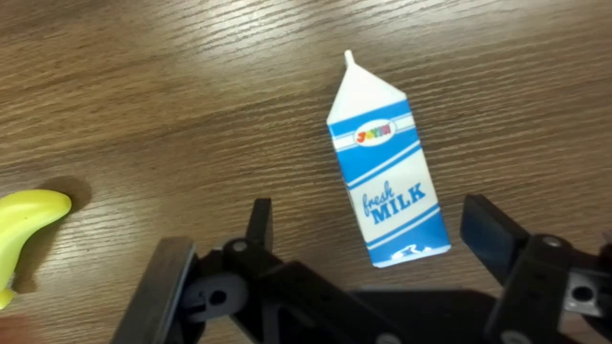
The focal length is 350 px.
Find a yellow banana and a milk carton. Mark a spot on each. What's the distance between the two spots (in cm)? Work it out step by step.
Yellow banana: pixel (32, 208), depth ~ 22.2 cm
Milk carton: pixel (370, 121), depth ~ 16.4 cm
Offset across the image ~ 20.9 cm
Depth offset = 22.2 - 16.4 = 5.8 cm
Distance = sqrt(offset across the image**2 + depth offset**2) = sqrt(20.9**2 + 5.8**2) = 21.7 cm
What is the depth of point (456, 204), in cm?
21.5
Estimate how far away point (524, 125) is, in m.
0.203
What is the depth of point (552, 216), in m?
0.210
